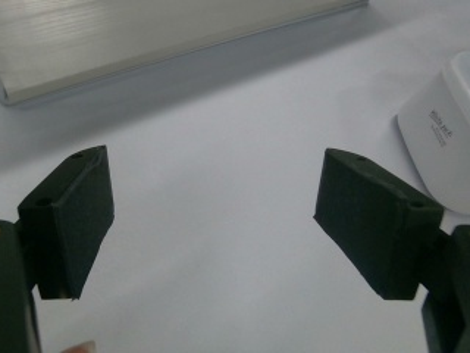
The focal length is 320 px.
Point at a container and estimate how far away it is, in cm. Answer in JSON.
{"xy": [460, 133], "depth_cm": 20.6}
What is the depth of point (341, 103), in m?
0.275
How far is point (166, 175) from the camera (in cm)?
20.6
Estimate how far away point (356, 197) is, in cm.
9.0
